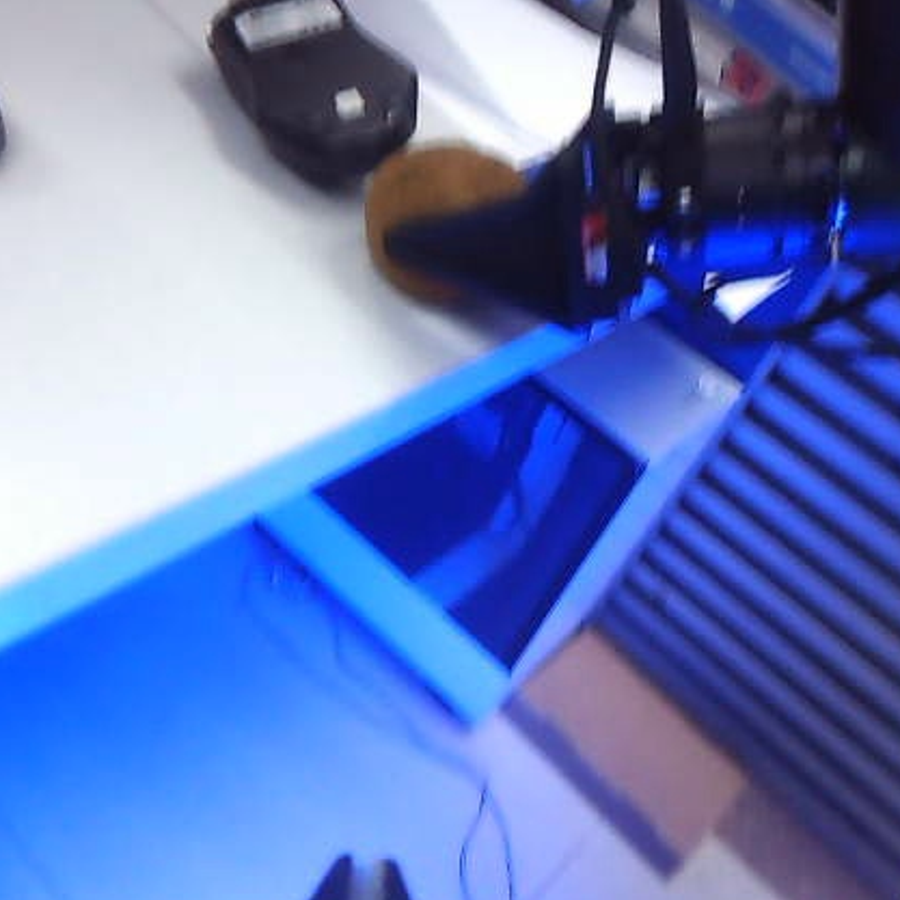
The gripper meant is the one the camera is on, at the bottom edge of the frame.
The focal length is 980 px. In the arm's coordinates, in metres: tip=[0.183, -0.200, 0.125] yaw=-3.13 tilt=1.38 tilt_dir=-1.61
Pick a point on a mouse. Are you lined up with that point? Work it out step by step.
Mouse: pixel (329, 100)
Going straight down, the gripper lands: below the picture
Error right in the picture ≈ -0.033 m
Error up in the picture ≈ 0.350 m
Picture right, in the arm's axes = (cos(yaw), sin(yaw)) = (cos(-3.13), sin(-3.13)) = (-1.000, -0.012)
Picture up, in the arm's axes = (-sin(yaw), cos(yaw)) = (0.012, -1.000)
Move = error right × picture right + error up × picture up = -0.033 × (-1.000, -0.012) + 0.350 × (0.012, -1.000) = (0.037, -0.350) m
Target = tip + move = (0.183, -0.200) + (0.037, -0.350) = (0.220, -0.550) m
Length of the move = √(0.037² + (-0.350)²) = 0.352 m
Lined up (within 0.02 m)? 0.352 ≥ 0.02, so no
